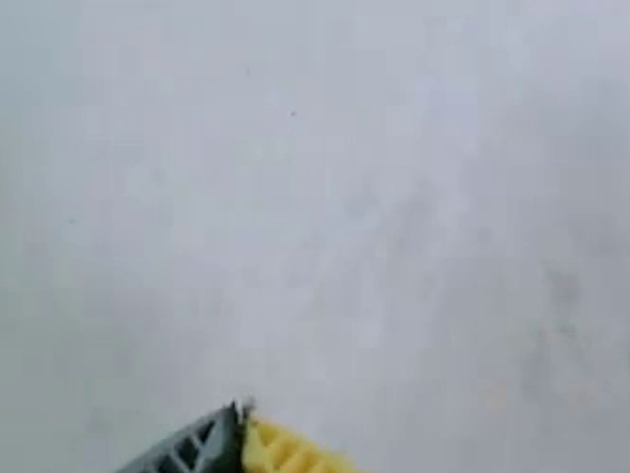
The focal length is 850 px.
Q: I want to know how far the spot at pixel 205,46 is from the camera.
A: ~25.7 centimetres
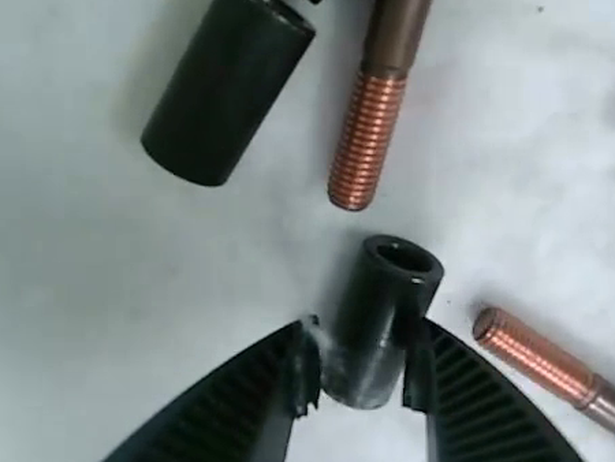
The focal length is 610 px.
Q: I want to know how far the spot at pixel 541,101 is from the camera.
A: ~12.2 centimetres
